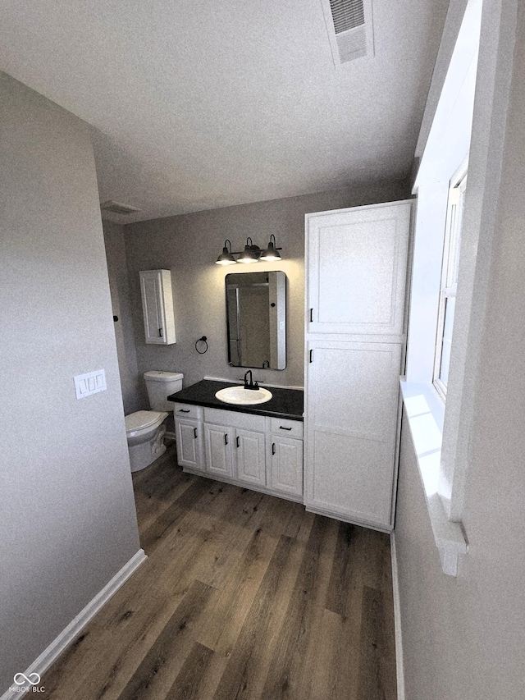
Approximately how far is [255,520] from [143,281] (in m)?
2.48

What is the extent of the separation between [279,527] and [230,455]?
2.16 ft

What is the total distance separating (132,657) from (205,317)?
93.0 inches

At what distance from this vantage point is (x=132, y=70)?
1.06 m

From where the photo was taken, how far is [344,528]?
2.01m

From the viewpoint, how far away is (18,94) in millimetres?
1122

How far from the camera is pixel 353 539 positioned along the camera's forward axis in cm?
192

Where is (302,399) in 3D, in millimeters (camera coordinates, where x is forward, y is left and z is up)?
(2402, -340, -420)

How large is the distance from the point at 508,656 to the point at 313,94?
1.70 meters

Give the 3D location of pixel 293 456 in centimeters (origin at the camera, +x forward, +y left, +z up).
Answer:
(217, -24, -82)

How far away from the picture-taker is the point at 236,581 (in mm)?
1637

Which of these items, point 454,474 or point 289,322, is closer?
point 454,474

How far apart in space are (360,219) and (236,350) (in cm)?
158

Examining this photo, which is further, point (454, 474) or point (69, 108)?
point (69, 108)

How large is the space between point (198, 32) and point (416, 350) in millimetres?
1670

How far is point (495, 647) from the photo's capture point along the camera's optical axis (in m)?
0.38

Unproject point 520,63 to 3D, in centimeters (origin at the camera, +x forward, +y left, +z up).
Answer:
(39, -36, 40)

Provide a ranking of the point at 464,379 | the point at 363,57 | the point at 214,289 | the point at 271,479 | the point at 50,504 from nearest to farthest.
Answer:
1. the point at 464,379
2. the point at 363,57
3. the point at 50,504
4. the point at 271,479
5. the point at 214,289

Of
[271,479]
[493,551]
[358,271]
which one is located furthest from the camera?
[271,479]

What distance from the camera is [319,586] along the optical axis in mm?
1599

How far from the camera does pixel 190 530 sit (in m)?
2.02

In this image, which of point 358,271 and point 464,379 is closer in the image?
point 464,379

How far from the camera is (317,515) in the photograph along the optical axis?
213 cm
